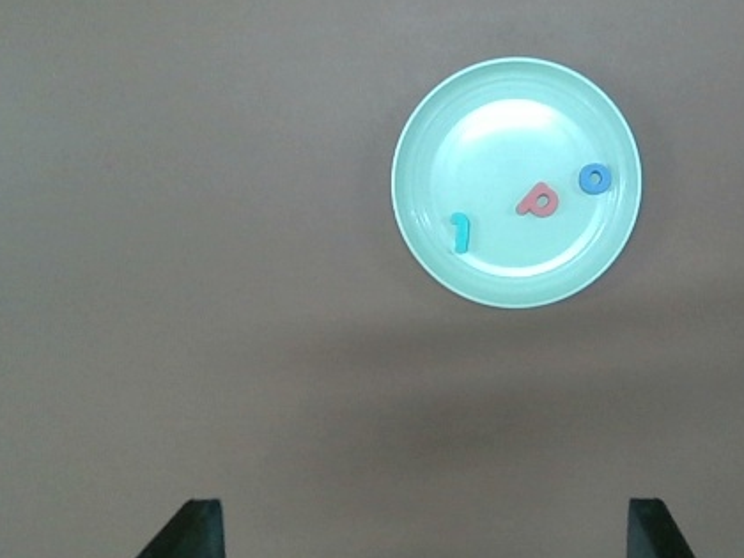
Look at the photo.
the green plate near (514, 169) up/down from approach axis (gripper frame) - 98 mm up
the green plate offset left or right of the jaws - 45 mm right
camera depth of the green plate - 560 mm
